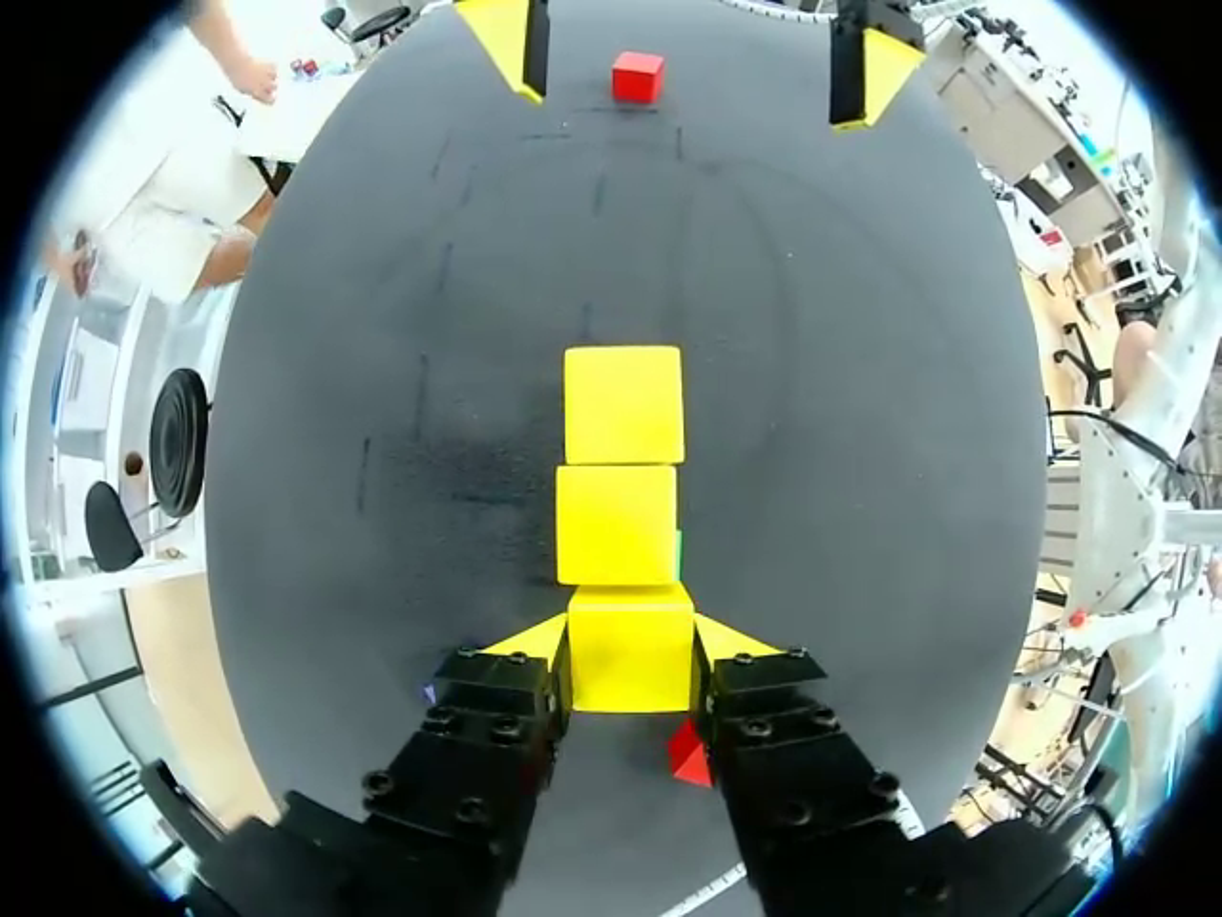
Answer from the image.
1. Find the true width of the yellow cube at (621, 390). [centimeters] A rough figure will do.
I'd estimate 3 cm.
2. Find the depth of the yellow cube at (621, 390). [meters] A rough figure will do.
0.10 m, roughly.
